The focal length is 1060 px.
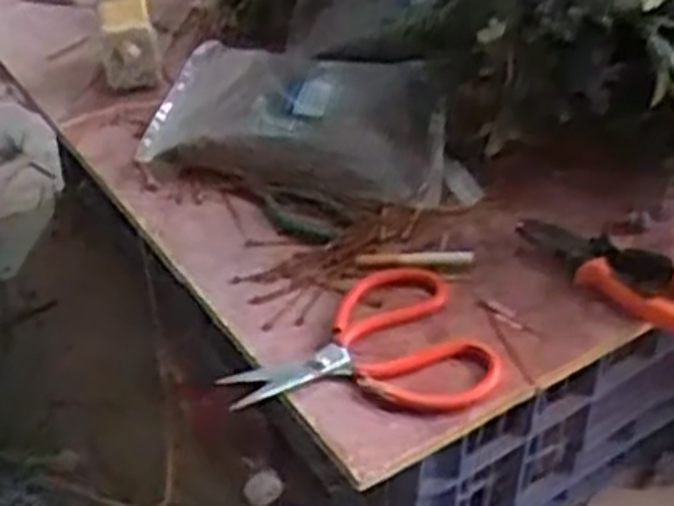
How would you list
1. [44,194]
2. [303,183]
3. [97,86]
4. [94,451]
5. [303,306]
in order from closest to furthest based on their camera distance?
[303,306]
[303,183]
[97,86]
[94,451]
[44,194]

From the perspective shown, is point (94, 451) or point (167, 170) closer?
point (167, 170)

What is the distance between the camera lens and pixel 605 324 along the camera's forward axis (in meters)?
0.77

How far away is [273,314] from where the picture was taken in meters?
0.76

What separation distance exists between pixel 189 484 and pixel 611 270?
58.9 cm

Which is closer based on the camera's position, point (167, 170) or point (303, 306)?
point (303, 306)

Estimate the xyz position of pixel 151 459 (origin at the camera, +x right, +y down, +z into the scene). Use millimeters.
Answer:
(-234, 260, 1310)

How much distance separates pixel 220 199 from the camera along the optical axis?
85.1 cm

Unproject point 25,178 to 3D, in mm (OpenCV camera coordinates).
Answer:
(-483, -116, 1612)

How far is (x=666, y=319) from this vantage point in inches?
30.25

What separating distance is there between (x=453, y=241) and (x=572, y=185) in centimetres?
13.7

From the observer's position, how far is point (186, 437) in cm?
115.8

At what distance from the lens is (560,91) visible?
89.6cm

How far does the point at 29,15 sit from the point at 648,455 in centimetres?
83.4

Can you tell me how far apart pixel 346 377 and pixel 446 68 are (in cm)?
36.9

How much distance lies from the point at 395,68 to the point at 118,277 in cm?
76.8

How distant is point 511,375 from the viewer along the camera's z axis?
718mm

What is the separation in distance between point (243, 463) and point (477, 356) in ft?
1.64

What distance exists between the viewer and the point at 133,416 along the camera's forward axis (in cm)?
133.2

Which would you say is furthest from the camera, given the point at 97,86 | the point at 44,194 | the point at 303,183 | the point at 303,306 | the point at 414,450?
the point at 44,194

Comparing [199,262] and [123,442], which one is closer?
[199,262]

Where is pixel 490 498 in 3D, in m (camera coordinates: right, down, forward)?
(0.159, 0.255, 1.103)

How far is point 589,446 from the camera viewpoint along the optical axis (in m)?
1.16
